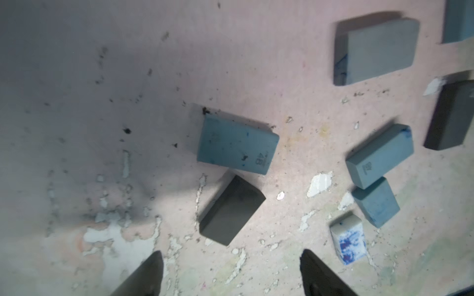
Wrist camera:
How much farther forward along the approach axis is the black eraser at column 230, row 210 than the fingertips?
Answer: 1.9 cm in the pointing direction.
